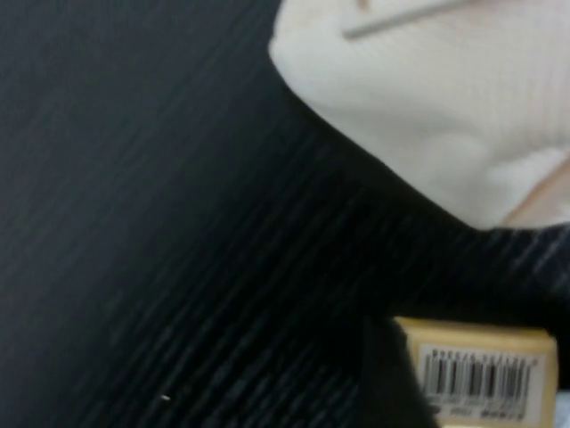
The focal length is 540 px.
<question>Taking 23 cm as the threshold, is the spot at <303, 111> beyond it from the camera?</question>
<answer>No.</answer>
<question>How far off is the spot at <215, 355> from whoever took this picture? In cm, please. Digits only.</question>
<answer>14</answer>
<question>In the actual world, the spot at <451, 238> is how far from the spot at <177, 287>? In cm, please. Digits only.</question>
<answer>7</answer>
<question>Give me the depth of the spot at <422, 291>. In cm, please. Digits only.</question>
<answer>13</answer>
<question>The spot at <215, 355> to the spot at <297, 234>, how far? In cm, please. Digits only.</question>
<answer>4</answer>
